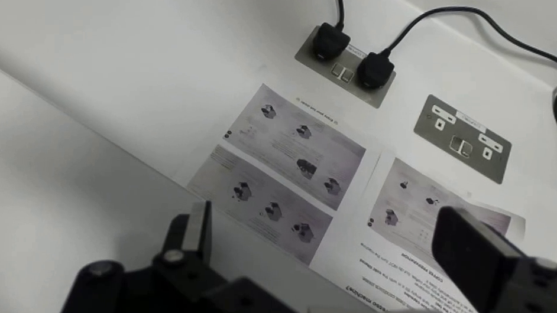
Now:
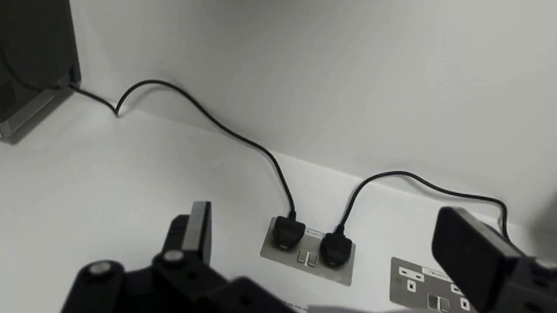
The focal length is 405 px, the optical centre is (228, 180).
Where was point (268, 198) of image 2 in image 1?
[316, 5]
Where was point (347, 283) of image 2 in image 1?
[376, 106]
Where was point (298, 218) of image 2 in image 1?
[344, 31]
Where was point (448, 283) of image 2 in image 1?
[477, 133]
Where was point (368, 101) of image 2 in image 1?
out of view
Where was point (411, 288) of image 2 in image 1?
[439, 126]
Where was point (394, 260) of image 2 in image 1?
[430, 97]
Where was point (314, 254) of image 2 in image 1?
[350, 71]
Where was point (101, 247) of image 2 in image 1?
[131, 8]
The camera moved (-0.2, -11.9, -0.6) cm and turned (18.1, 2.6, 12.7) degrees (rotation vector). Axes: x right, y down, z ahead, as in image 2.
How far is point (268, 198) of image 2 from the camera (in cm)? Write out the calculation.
Same point in image 1: (316, 5)
Lens distortion: small
With the camera's turn undone = (316, 5) rotated by (-18.1, -2.6, -12.7) degrees = (267, 131)
Parallax in y = 131 − 198 = -67 px
Pixels from centre = 131 − 180 = -49 px
Depth = (focal length × move down − pixels from centre × move ahead) / parallax = (405 × (-11.9) − (-49) × (-0.6)) / (-67) = (-4819.5 − 29.4) / (-67) = -4848.9 / (-67) = 72.4 cm
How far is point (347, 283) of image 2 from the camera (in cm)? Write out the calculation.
Same point in image 1: (376, 106)
Lens distortion: small
With the camera's turn undone = (376, 106) rotated by (-18.1, -2.6, -12.7) degrees = (348, 206)
Parallax in y = 206 − 283 = -77 px
Pixels from centre = 206 − 180 = 26 px
Depth = (focal length × move down − pixels from centre × move ahead) / parallax = (405 × (-11.9) − 26 × (-0.6)) / (-77) = (-4819.5 − (-15.6)) / (-77) = -4803.9 / (-77) = 62.4 cm
